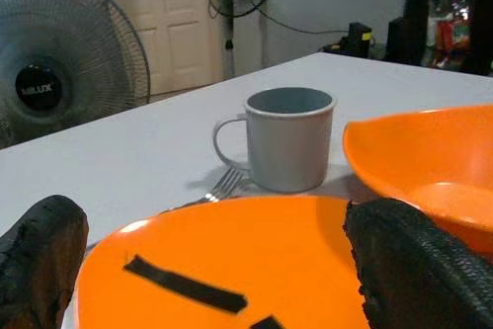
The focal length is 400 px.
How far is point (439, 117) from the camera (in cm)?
35.1
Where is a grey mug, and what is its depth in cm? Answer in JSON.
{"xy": [288, 136], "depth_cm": 32.9}
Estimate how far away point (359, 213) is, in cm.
9.2
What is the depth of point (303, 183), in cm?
35.2
